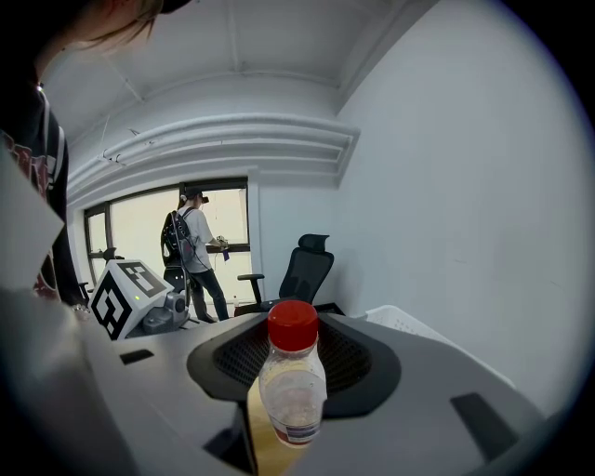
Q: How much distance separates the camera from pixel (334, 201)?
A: Approx. 162.7 centimetres.
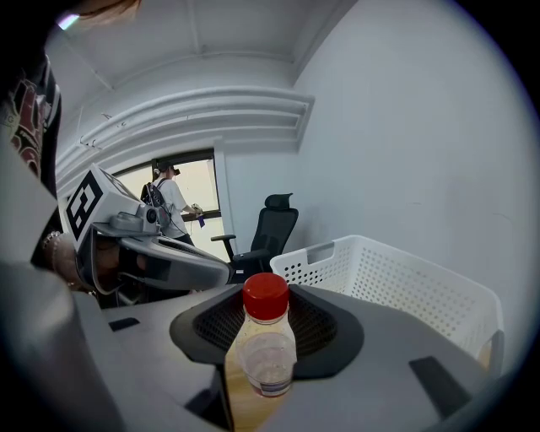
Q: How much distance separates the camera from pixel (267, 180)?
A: Approx. 153.5 centimetres.
